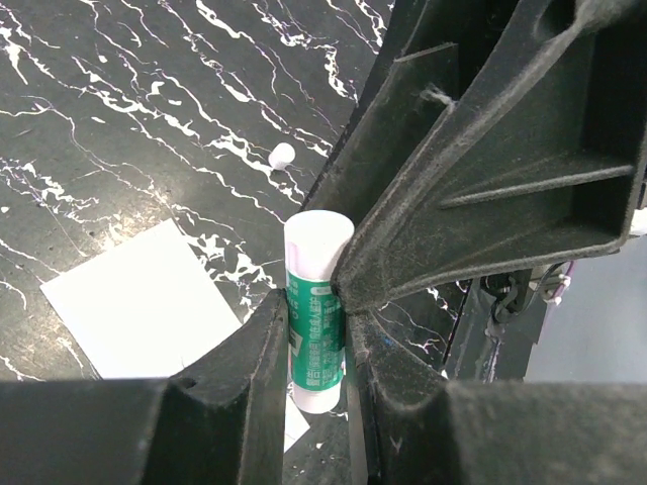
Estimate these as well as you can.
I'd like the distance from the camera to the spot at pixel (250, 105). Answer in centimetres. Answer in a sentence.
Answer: The spot at pixel (250, 105) lies at roughly 44.2 centimeters from the camera.
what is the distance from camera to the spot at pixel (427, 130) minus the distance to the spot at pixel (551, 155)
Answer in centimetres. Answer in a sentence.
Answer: The additional distance from the camera to the spot at pixel (427, 130), beyond the spot at pixel (551, 155), is 2.2 centimeters.
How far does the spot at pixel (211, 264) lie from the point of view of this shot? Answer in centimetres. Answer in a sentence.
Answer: In this image, the depth of the spot at pixel (211, 264) is roughly 38.2 centimeters.
